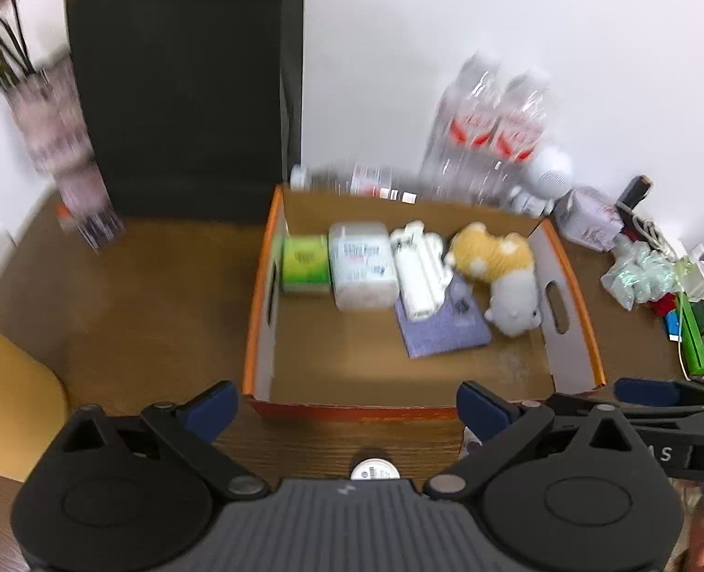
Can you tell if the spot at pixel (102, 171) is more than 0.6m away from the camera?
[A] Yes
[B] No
[B] No
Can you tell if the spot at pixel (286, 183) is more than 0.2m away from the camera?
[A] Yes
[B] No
[A] Yes
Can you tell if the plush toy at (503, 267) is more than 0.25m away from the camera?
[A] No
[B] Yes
[B] Yes
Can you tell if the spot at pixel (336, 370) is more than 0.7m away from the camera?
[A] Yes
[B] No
[B] No
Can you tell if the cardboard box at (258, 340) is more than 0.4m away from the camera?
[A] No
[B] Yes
[A] No
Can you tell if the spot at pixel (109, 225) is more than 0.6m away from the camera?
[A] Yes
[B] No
[B] No
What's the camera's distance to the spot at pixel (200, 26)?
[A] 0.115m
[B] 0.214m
[B] 0.214m
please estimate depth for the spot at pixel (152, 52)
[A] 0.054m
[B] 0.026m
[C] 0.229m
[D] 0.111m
[C] 0.229m
